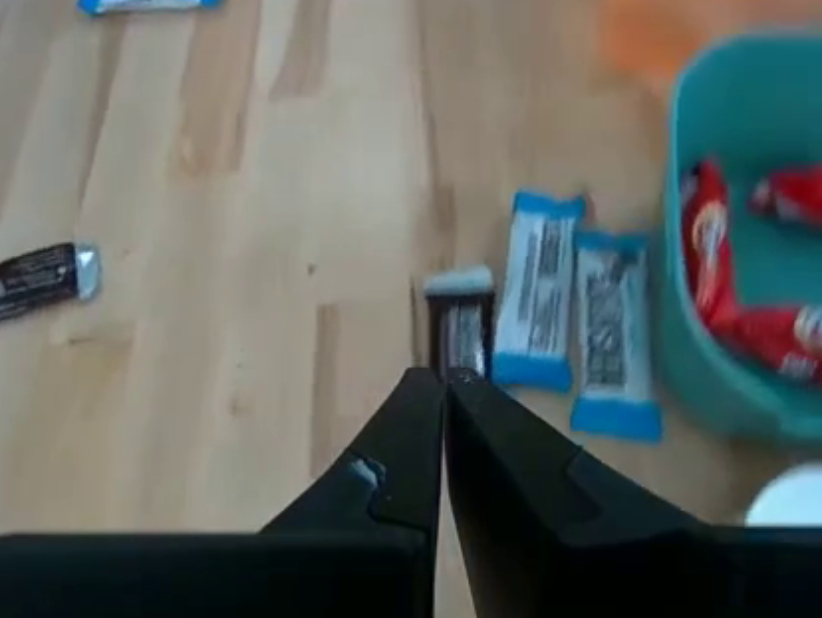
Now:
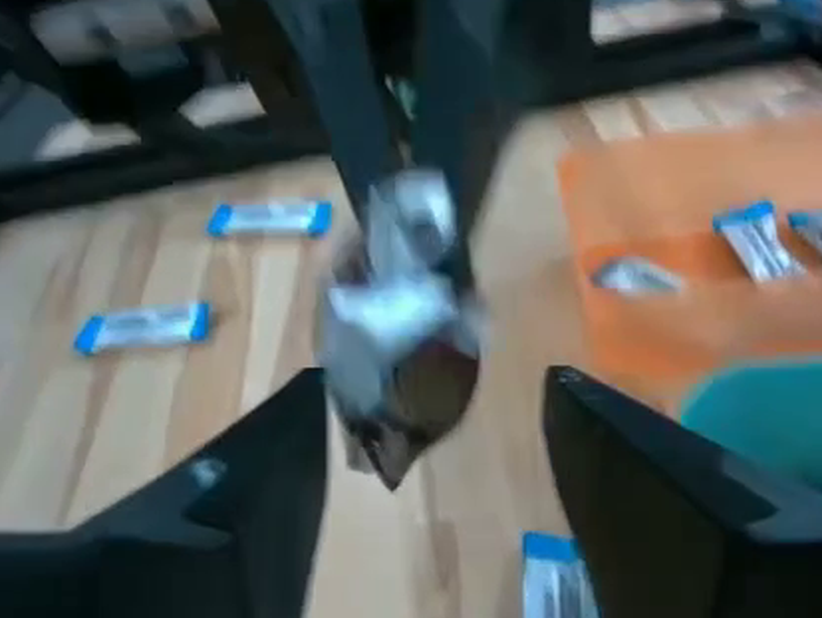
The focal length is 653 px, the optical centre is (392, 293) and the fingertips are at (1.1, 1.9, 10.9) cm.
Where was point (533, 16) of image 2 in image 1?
out of view
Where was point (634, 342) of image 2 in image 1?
[643, 25]
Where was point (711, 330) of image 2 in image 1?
[718, 14]
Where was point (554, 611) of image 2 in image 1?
[536, 248]
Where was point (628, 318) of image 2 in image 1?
out of view
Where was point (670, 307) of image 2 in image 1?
out of view
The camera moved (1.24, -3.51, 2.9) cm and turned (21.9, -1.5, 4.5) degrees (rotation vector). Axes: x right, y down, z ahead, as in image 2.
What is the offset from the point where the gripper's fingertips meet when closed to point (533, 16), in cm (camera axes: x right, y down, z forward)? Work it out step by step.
Match in image 1: out of view, so can't triangulate
Depth by eye ≈ 12.2 cm
Right of the camera = (x − centre x) × depth / focal length = (533 − 392) × 12.2 / 653 = 2.6 cm
Down from the camera = (y − centre y) × depth / focal length = (16 − 293) × 12.2 / 653 = -5.2 cm
From the fingertips = (right, down, depth) − fingertips = (2.6, -5.2, 12.2) − (1.1, 1.9, 10.9) = (1.5, -7.1, 1.3) cm
Would the fingertips close on that exact spot? no
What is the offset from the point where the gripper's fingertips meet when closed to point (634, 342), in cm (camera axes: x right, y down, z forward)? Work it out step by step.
Match in image 1: (643, 25)
Lens distortion: small
Corrected for the turn = (643, 25) rotated by (-21.9, 1.5, -4.5) degrees = (631, 269)
Disparity in y = 269 − 342 = -73 px
Pixels from centre = 269 − 293 = -24 px
Depth = (focal length × move down − pixels from centre × move ahead) / disparity = (653 × (-3.51) − (-24) × 2.9) / (-73) = (-2292.03 − (-69.6)) / (-73) = -2222.43 / (-73) = 30.4 cm
Right of the camera = (x − centre x) × depth / focal length = (634 − 392) × 30.4 / 653 = 11.3 cm
Down from the camera = (y − centre y) × depth / focal length = (342 − 293) × 30.4 / 653 = 2.3 cm
From the fingertips = (right, down, depth) − fingertips = (11.3, 2.3, 30.4) − (1.1, 1.9, 10.9) = (10.2, 0.4, 19.5) cm
Would the fingertips close on that exact spot? no
